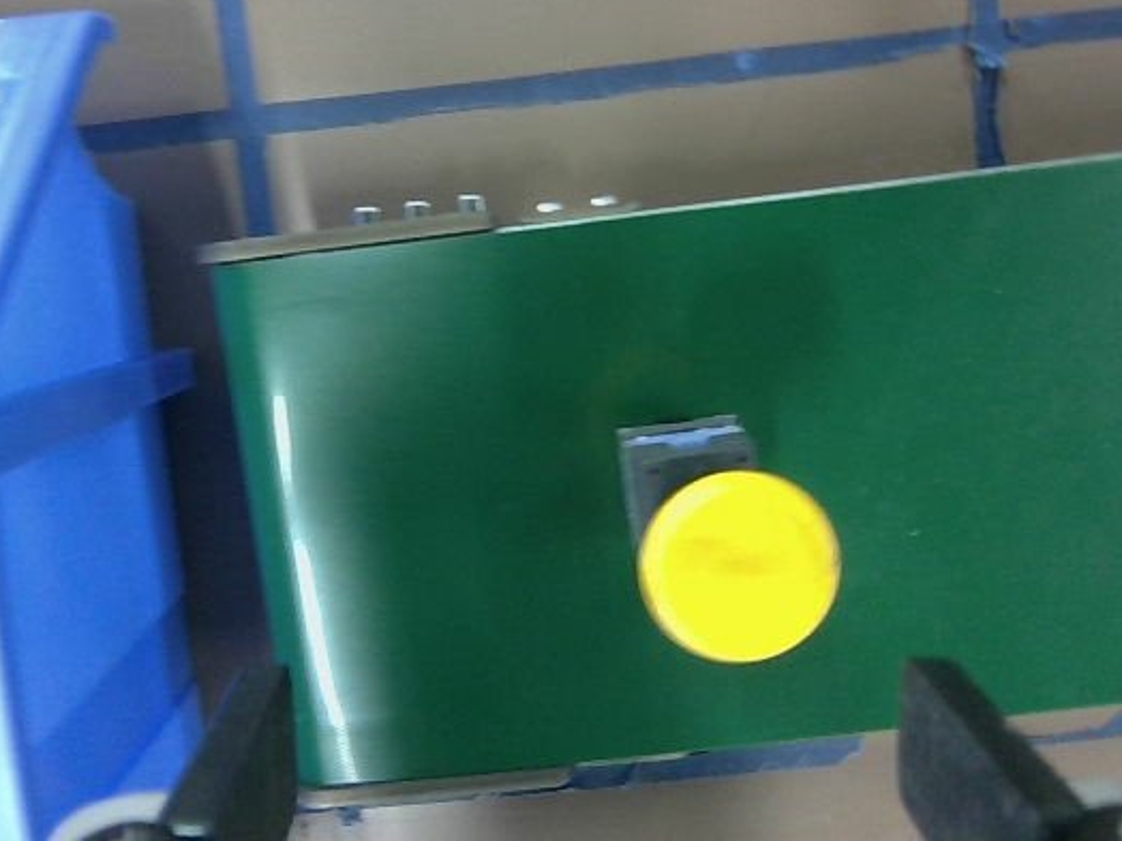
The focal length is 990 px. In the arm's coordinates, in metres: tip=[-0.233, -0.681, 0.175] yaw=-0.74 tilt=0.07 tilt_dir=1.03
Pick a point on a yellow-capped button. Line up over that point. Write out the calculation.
Yellow-capped button: at (741, 546)
Spot straight below the gripper: (566, 527)
Error right in the image ≈ 0.036 m
Error up in the image ≈ 0.008 m
Image right, in the arm's axes = (cos(yaw), sin(yaw)) = (cos(-0.74), sin(-0.74)) = (0.738, -0.674)
Image up, in the arm's axes = (-sin(yaw), cos(yaw)) = (0.674, 0.738)
Move = error right · image right + error up · image up = 0.036 · (0.738, -0.674) + 0.008 · (0.674, 0.738) = (0.032, -0.018) m
Goal = tip + move = (-0.233, -0.681) + (0.032, -0.018) = (-0.201, -0.699) m
Length of the move = √(0.032² + (-0.018)²) = 0.037 m
Lined up before moving (within 0.02 m)? 0.037 ≥ 0.02, so no
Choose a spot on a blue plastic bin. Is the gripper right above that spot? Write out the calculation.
Blue plastic bin: at (31, 424)
Spot straight below the gripper: (566, 527)
Error right in the image ≈ -0.124 m
Error up in the image ≈ 0.035 m
Image right, in the arm's axes = (cos(yaw), sin(yaw)) = (cos(-0.74), sin(-0.74)) = (0.738, -0.674)
Image up, in the arm's axes = (-sin(yaw), cos(yaw)) = (0.674, 0.738)
Move = error right · image right + error up · image up = -0.124 · (0.738, -0.674) + 0.035 · (0.674, 0.738) = (-0.068, 0.109) m
Goal = tip + move = (-0.233, -0.681) + (-0.068, 0.109) = (-0.301, -0.572) m
Length of the move = √((-0.068)² + 0.109²) = 0.128 m
Lined up (within 0.02 m)? 0.128 ≥ 0.02, so no
